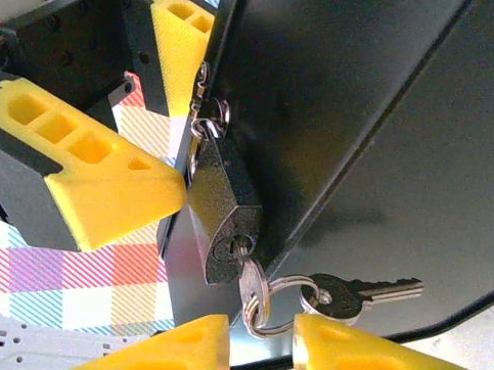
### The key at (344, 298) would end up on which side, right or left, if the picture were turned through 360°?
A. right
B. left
A.

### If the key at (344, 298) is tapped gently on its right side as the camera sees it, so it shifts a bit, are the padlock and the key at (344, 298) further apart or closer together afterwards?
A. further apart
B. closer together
B.

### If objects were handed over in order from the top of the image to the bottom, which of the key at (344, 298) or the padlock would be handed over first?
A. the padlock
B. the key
A.

